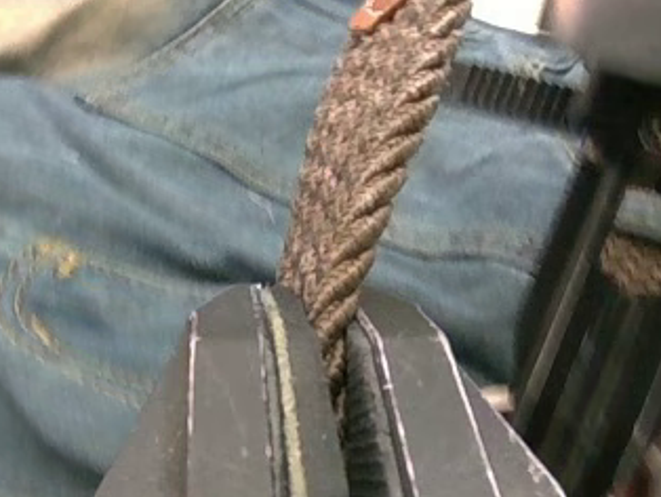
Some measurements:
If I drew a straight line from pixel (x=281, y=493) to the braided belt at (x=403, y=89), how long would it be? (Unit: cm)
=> 4.5 cm.
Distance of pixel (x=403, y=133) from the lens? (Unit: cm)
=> 8.6 cm.
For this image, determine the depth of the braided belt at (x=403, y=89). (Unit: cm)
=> 8.8 cm.
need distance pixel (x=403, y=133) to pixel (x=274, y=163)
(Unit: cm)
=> 21.9 cm.
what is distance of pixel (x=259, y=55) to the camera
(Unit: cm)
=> 37.7 cm.
